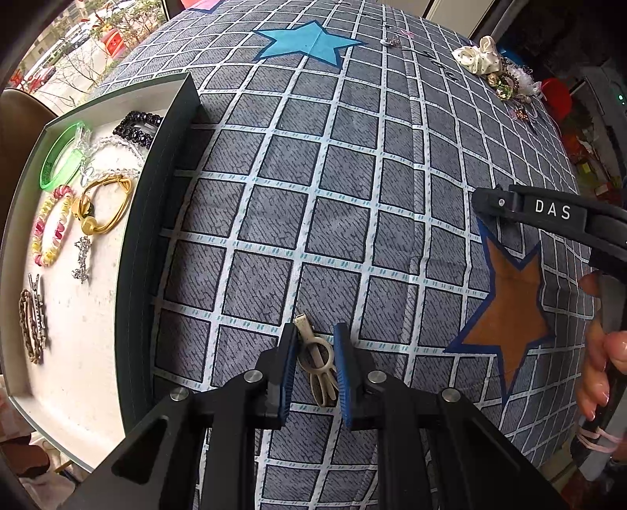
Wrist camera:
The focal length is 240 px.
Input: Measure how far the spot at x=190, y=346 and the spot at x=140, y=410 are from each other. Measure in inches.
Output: 2.2 inches
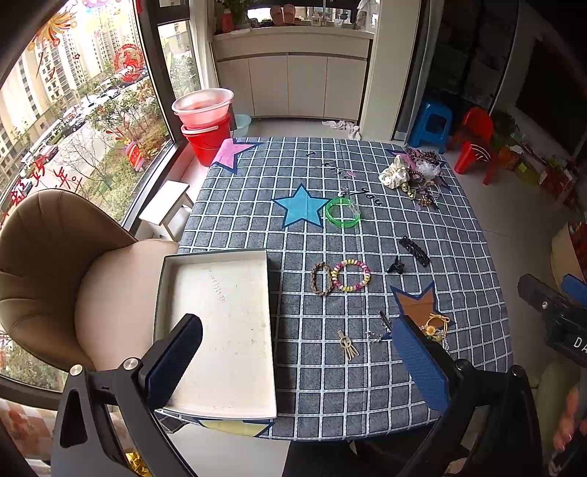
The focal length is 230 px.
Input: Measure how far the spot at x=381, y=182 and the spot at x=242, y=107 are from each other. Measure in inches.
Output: 63.4 inches
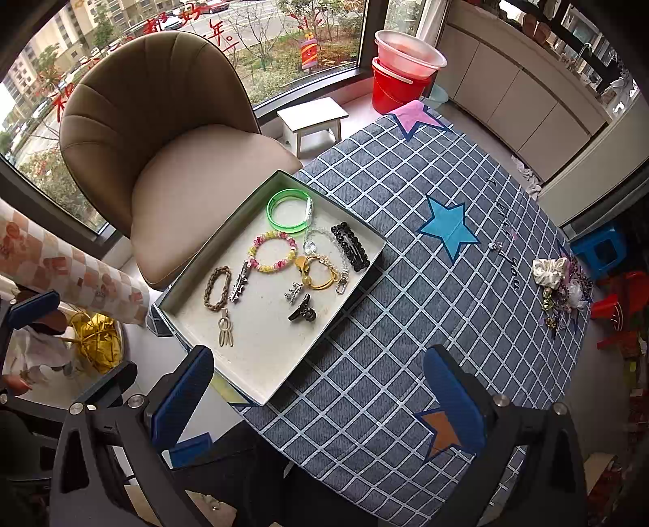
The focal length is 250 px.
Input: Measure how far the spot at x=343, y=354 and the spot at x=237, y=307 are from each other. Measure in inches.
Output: 6.6 inches
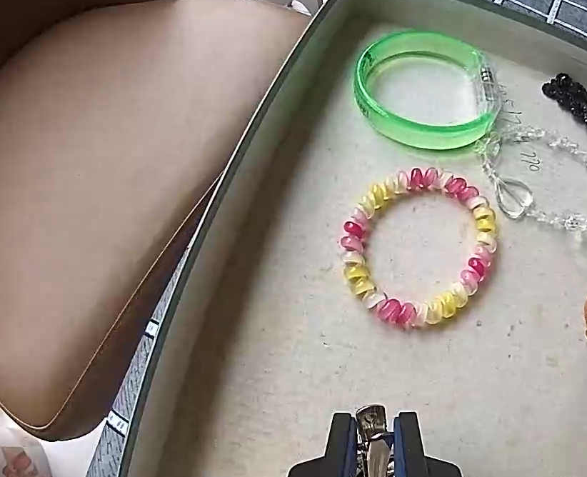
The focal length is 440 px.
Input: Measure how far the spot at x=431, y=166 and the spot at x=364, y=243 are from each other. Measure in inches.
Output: 2.0 inches
